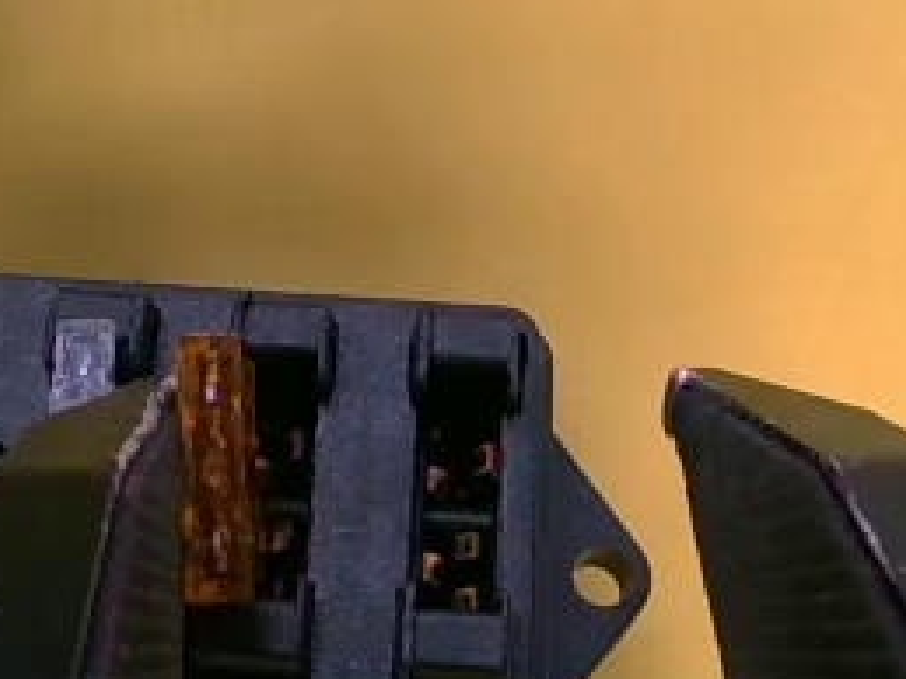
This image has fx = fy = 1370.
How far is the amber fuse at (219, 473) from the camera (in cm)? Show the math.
Physical size ≈ 2.1 cm
Endpoints: (214, 333), (224, 602)
Size in the image = √((224 - 214)² + (602 - 333)²) = 269 px
Distance from the camera = focal length × physical size / size in the image = 1370 × 2.1 / 269 = 10.7 cm
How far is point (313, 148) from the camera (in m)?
0.150
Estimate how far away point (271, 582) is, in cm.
11.2
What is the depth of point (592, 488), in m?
0.133
